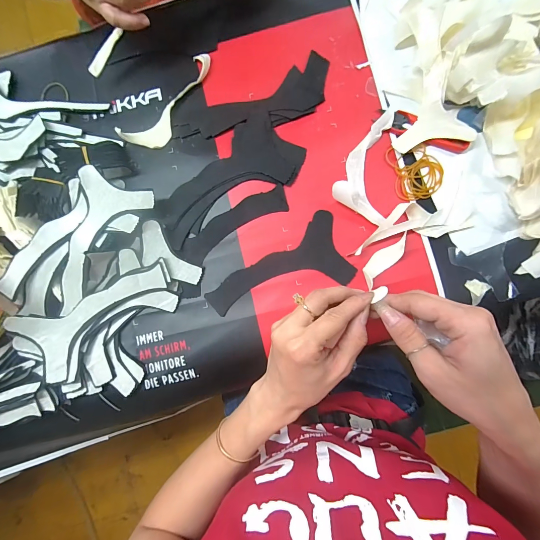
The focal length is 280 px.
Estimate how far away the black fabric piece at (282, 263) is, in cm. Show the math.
Edge pixels: (209, 304), (332, 214)
True size ≈ 19.5 cm
Apparent size = √((332 - 209)² + (304 - 214)²) = 152 px
Distance from the camera = focal length × true size / apparent size = 280 × 19.5 / 152 = 35.9 cm
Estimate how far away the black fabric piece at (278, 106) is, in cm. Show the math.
Edge pixels: (177, 138), (328, 61)
True size ≈ 22.6 cm
Apparent size = √((328 - 177)² + (138 - 61)²) = 169 px
Distance from the camera = focal length × true size / apparent size = 280 × 22.6 / 169 = 37.4 cm
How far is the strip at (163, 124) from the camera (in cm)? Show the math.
Edge pixels: (120, 137), (210, 56)
True size ≈ 16.3 cm
Apparent size = √((210 - 120)² + (137 - 56)²) = 121 px
Distance from the camera = focal length × true size / apparent size = 280 × 16.3 / 121 = 37.7 cm
